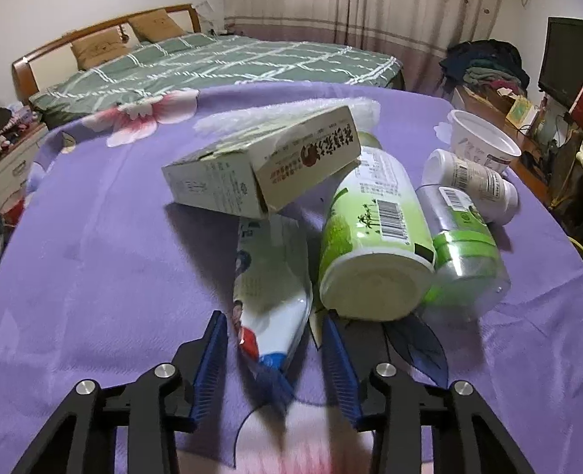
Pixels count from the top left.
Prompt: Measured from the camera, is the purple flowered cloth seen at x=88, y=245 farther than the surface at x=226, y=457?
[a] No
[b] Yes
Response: b

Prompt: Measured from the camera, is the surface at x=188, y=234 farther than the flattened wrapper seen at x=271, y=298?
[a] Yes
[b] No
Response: a

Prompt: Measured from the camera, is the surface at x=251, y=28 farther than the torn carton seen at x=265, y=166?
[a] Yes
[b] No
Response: a

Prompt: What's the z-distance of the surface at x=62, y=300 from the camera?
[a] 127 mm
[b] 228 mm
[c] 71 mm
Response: a

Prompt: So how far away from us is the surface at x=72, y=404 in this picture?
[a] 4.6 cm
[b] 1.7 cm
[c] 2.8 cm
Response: a

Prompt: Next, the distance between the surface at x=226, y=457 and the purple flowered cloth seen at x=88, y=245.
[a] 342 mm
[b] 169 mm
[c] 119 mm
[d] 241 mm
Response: b

